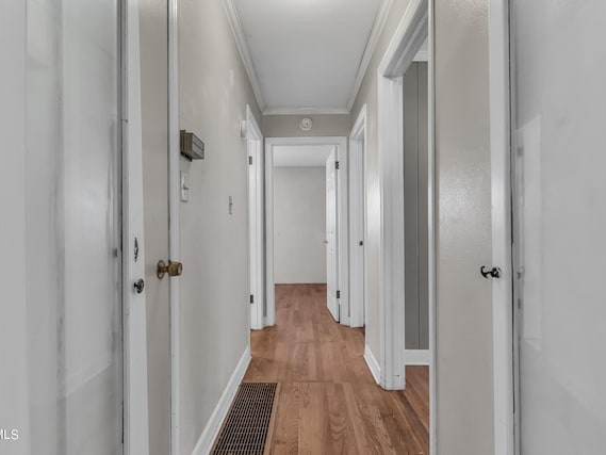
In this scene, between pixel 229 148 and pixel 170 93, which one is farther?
pixel 229 148

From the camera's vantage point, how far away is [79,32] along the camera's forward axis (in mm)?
826

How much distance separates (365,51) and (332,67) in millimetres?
368

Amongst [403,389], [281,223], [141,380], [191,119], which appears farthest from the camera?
[281,223]

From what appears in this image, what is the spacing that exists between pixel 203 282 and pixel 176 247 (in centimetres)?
45

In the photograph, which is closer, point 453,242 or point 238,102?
point 453,242

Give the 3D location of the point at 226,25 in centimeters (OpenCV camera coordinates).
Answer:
(-48, -127, 232)

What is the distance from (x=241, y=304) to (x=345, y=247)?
5.32 feet

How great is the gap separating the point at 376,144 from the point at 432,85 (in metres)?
1.22

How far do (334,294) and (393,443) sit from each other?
102 inches

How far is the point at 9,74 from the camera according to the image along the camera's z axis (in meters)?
0.53

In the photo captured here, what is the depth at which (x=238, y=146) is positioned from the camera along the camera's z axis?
277cm

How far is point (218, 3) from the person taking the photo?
6.90 feet

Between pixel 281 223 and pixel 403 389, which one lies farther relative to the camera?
pixel 281 223

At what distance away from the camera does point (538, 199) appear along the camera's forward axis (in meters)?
0.85

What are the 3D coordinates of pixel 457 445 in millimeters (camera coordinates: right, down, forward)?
(544, 769, 1298)

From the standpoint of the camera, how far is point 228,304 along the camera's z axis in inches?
93.7

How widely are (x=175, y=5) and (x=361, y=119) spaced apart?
218 cm

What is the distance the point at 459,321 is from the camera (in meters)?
1.28

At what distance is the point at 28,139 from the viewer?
665 millimetres

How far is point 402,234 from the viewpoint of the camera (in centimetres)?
247

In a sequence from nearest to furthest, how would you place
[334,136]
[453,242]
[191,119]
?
1. [453,242]
2. [191,119]
3. [334,136]

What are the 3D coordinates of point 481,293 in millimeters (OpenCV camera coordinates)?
(537, 198, 1107)
